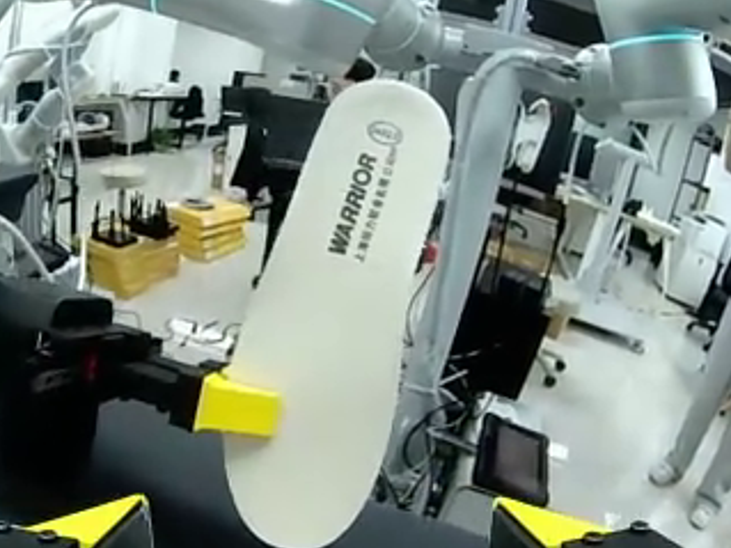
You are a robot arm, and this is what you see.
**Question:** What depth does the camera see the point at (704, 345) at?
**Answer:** 333.2 cm

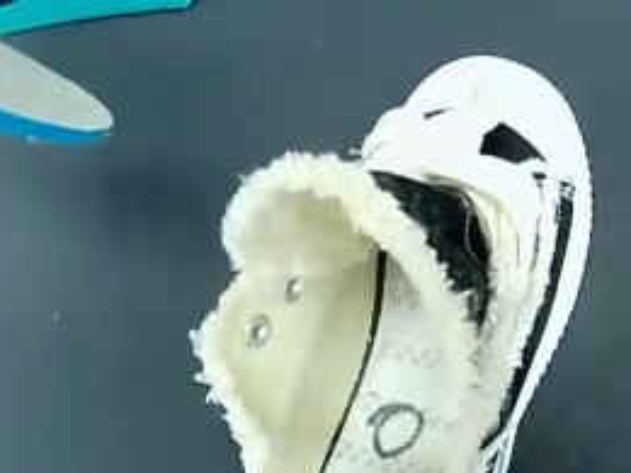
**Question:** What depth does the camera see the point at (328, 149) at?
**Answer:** 27.4 cm

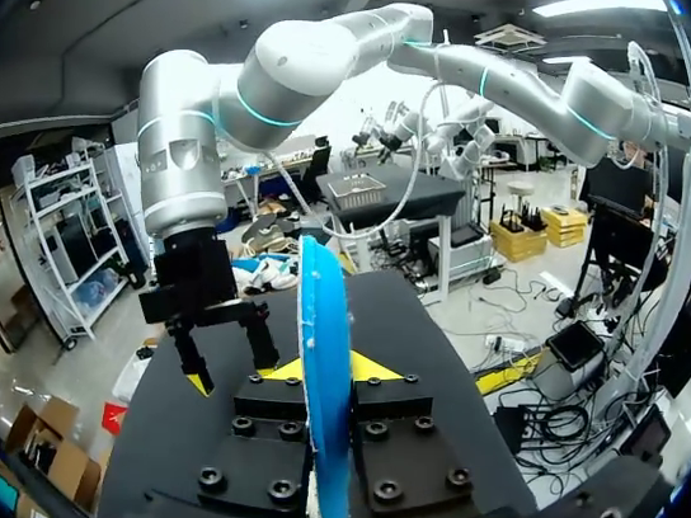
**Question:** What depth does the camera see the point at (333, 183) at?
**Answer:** 151.6 cm

